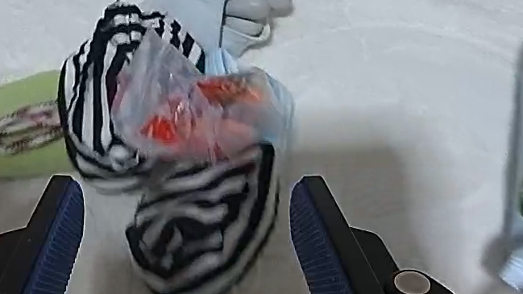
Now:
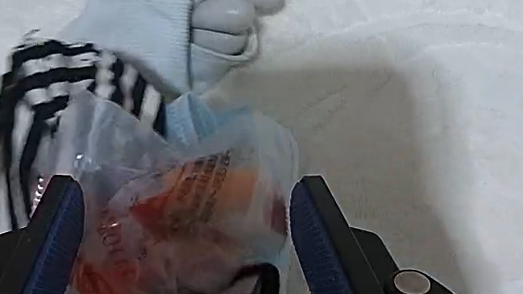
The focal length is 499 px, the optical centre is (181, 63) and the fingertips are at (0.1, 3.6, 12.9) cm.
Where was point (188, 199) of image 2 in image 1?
[221, 89]
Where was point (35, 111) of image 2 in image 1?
[118, 47]
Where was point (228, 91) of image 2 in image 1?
[247, 61]
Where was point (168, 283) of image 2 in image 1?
[204, 144]
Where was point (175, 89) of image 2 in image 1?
[211, 48]
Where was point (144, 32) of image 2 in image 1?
[192, 11]
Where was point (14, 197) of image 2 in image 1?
[105, 91]
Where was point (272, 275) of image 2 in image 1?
[270, 152]
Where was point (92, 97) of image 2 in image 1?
[159, 38]
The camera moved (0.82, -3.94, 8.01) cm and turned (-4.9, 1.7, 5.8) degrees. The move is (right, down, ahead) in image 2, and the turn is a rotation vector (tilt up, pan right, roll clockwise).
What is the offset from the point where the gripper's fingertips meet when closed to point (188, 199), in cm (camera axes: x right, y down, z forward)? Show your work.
In image 1: (221, 89)
Lens distortion: small
Corrected for the turn = (221, 89) rotated by (4.9, -1.7, -5.8) degrees = (206, 43)
Parallax in y = 43 - 199 = -156 px
Pixels from centre = 43 - 63 = -20 px
Depth = (focal length * move down - pixels from centre * move ahead) / parallax = (499 * (-3.94) - (-20) * 8.01) / (-156) = (-1966.06 - (-160.2)) / (-156) = -1805.86 / (-156) = 11.6 cm
Right of the camera = (x - centre x) * depth / focal length = (188 - 181) * 11.6 / 499 = 0.2 cm
Down from the camera = (y - centre y) * depth / focal length = (199 - 63) * 11.6 / 499 = 3.2 cm
From the fingertips = (right, down, depth) - fingertips = (0.2, 3.2, 11.6) - (0.1, 3.6, 12.9) = (0.1, -0.4, -1.3) cm
Would the fingertips close on that exact spot? yes
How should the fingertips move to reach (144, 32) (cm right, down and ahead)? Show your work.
In image 1: (192, 11)
Lens distortion: small
Corrected for the turn = (192, 11) rotated by (4.9, -1.7, -5.8) degrees = (170, -33)
Parallax in y = -33 - 32 = -65 px
Pixels from centre = -33 - 63 = -96 px
Depth = (focal length * move down - pixels from centre * move ahead) / parallax = (499 * (-3.94) - (-96) * 8.01) / (-65) = (-1966.06 - (-768.96)) / (-65) = -1197.1 / (-65) = 18.4 cm
Right of the camera = (x - centre x) * depth / focal length = (144 - 181) * 18.4 / 499 = -1.4 cm
Down from the camera = (y - centre y) * depth / focal length = (32 - 63) * 18.4 / 499 = -1.1 cm
From the fingertips = (right, down, depth) - fingertips = (-1.4, -1.1, 18.4) - (0.1, 3.6, 12.9) = (-1.5, -4.7, 5.5) cm
Would the fingertips close on that exact spot? no
